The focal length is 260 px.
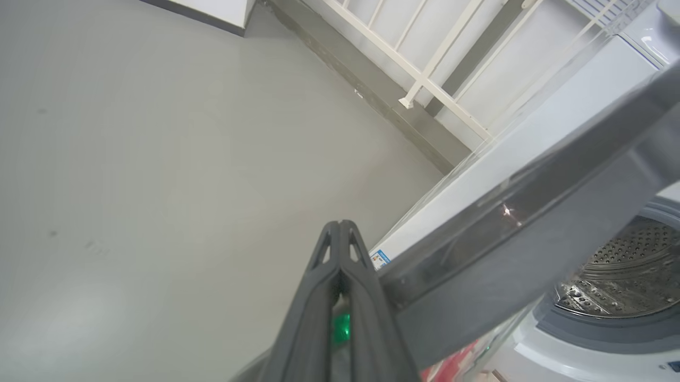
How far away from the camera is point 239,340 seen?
557mm

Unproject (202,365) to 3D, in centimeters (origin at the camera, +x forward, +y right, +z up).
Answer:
(50.2, -27.9, -36.2)

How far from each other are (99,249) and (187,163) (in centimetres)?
29.2

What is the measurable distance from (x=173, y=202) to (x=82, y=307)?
27.4 cm

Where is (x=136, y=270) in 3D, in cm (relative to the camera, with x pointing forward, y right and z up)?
(53.5, -43.7, -18.2)

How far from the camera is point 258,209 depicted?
75.8 centimetres

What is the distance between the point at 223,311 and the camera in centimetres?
57.4

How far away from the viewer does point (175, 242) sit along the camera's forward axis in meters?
0.601

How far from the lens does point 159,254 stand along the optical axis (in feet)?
1.878

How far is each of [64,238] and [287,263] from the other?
0.485 meters

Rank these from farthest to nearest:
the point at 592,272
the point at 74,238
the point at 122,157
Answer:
the point at 122,157, the point at 74,238, the point at 592,272

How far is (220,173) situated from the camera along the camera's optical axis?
0.759 metres

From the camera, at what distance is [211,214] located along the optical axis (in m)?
0.683

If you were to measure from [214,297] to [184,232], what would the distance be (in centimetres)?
17.8

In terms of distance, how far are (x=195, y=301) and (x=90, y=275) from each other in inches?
8.26

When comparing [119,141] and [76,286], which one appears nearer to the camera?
[76,286]

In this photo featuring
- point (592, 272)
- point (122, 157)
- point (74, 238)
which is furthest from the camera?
point (122, 157)

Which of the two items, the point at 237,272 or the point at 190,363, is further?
the point at 237,272

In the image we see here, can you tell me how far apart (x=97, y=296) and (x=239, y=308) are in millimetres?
275

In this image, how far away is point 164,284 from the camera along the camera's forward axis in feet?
1.792

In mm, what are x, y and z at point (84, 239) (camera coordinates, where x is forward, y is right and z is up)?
(518, -540, -114)

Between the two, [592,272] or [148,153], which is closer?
[592,272]

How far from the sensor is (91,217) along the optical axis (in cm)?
54.4
